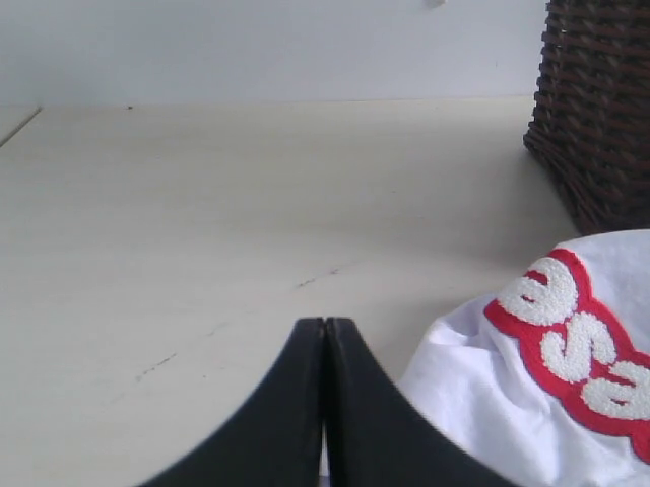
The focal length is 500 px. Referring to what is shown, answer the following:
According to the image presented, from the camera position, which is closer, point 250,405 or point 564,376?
point 250,405

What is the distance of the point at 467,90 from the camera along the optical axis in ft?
2.22

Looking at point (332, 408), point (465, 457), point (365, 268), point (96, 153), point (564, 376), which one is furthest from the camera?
point (96, 153)

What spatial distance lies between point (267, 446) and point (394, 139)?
0.55 m

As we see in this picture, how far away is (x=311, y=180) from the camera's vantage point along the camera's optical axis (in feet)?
1.70

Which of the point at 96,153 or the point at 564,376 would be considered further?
the point at 96,153

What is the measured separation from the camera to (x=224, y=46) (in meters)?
0.63

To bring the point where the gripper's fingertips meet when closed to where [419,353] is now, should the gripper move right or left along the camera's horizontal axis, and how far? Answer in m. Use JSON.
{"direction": "right", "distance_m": 0.059}

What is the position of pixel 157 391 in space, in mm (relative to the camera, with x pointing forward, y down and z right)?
(313, 106, -103)

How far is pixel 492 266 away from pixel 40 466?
332 mm

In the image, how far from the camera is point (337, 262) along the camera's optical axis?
0.41 metres

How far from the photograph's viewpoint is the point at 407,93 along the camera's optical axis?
26.64 inches

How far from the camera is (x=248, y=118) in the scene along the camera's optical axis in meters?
0.65

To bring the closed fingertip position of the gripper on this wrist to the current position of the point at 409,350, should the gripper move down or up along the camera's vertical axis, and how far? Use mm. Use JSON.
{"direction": "down", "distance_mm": 55}

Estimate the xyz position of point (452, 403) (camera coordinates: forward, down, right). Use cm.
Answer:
(28.5, 10.3, 7.3)

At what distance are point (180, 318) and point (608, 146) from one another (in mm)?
370

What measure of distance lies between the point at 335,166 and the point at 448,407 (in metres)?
0.31

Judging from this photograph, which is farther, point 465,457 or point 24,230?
point 24,230

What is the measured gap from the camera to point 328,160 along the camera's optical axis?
55.0 cm

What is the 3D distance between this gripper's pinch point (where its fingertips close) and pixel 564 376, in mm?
219

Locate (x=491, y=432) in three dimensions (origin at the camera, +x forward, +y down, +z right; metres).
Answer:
(0.272, 0.114, 0.091)

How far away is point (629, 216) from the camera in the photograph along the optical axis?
0.42 metres

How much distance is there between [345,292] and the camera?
38.1 centimetres

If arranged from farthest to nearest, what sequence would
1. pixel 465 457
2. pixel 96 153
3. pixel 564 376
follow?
1. pixel 96 153
2. pixel 564 376
3. pixel 465 457

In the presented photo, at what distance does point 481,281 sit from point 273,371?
0.33 meters

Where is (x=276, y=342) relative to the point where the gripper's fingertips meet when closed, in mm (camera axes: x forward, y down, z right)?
(223, 51, -33)

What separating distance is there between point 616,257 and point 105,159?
49.7cm
